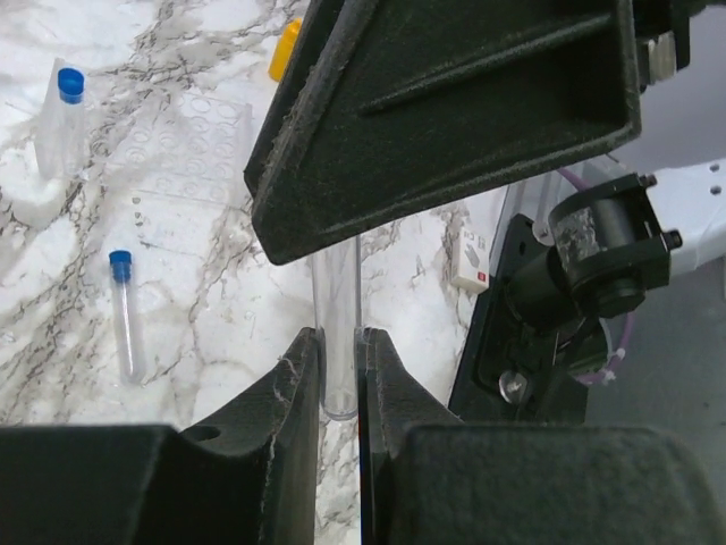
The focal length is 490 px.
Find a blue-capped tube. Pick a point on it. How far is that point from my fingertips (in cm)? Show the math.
Where the fingertips would meet: at (345, 340), depth ≈ 14.9 cm
Blue-capped tube: at (119, 258), depth ≈ 30.9 cm
Forward = object depth − fingertip depth = 30.9 − 14.9 = 16.0 cm
Right of the fingertips ≈ -15.1 cm
Down from the fingertips ≈ -3.2 cm
Total distance = √(forward² + right² + down²) = √(16.0² + (-15.1)² + (-3.2)²) = 22.2 cm
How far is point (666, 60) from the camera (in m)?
0.102
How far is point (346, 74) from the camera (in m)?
0.095
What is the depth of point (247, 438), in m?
0.070
